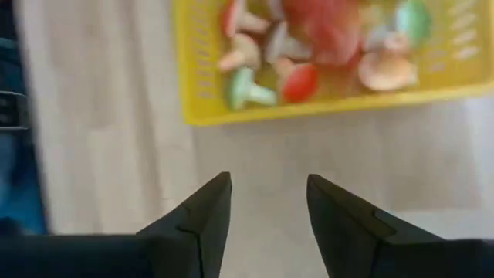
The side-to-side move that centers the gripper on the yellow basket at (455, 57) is 8.8 cm right.
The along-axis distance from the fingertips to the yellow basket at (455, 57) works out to 2.9 cm.
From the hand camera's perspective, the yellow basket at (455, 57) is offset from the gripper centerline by 5.2 cm up.
